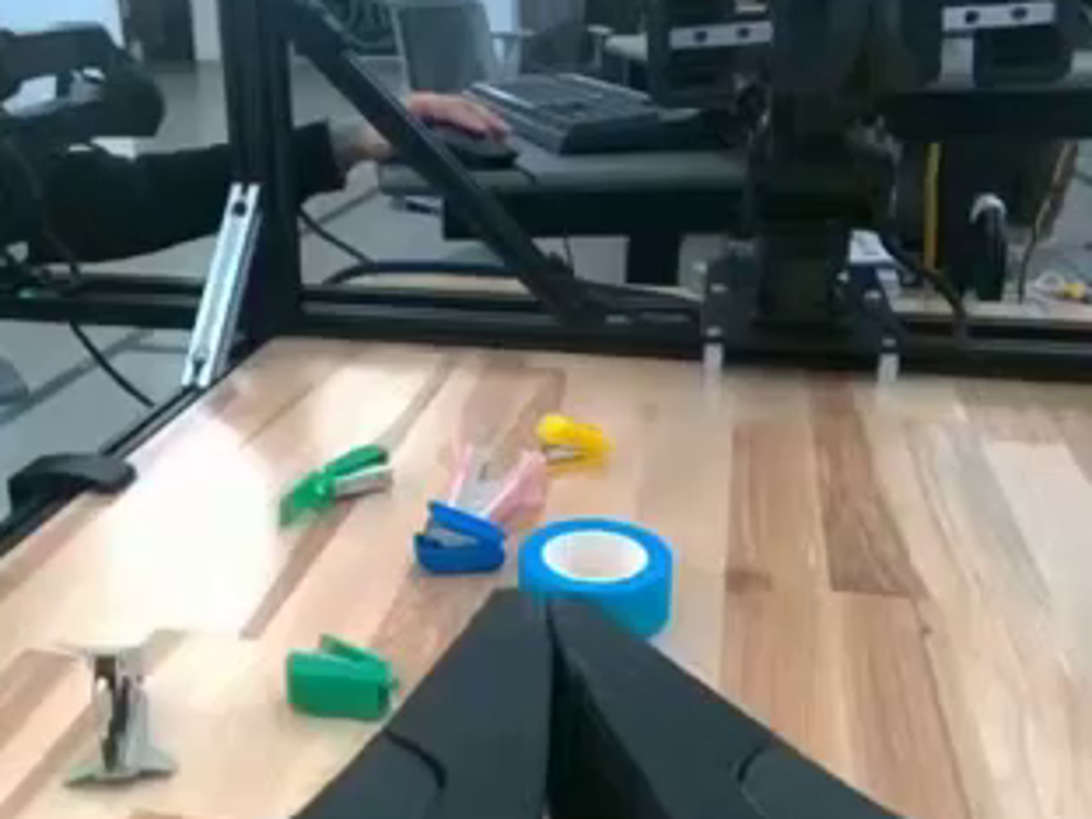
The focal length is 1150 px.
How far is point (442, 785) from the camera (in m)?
0.067
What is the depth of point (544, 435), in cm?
61.5
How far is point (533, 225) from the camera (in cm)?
106.5
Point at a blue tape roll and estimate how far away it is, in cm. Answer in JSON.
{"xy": [600, 561], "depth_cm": 47.5}
